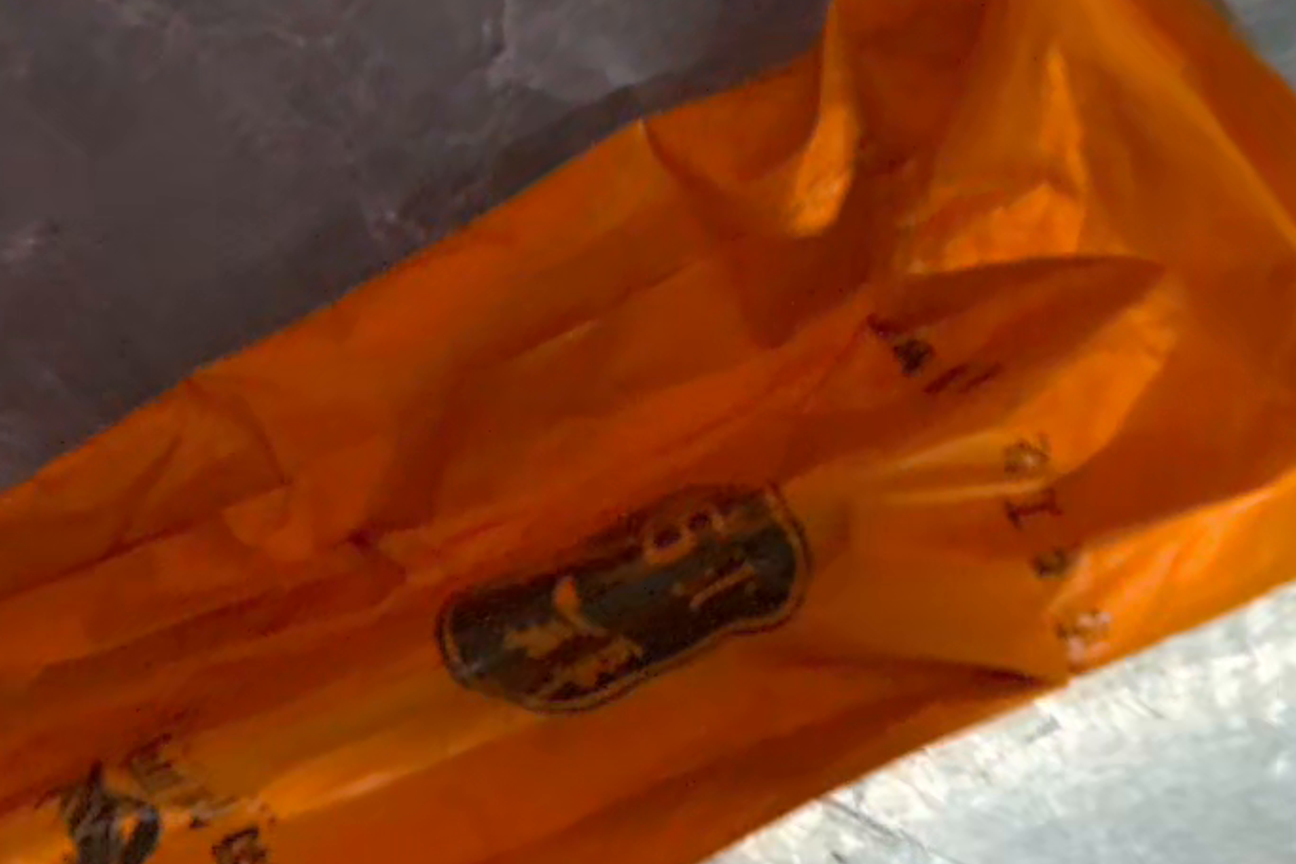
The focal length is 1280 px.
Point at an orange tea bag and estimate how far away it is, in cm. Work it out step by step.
Position in the image: (630, 527)
Edges: (460, 232), (738, 836)
Size in pixels = sqrt((738 - 460)^2 + (836 - 232)^2) = 665 px
Actual size: about 5.3 cm
Depth = focal length * actual size / size in pixels = 1280 * 5.3 / 665 = 10.2 cm
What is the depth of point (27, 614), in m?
0.108
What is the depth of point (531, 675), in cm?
9.8
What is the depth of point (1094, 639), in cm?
9.3
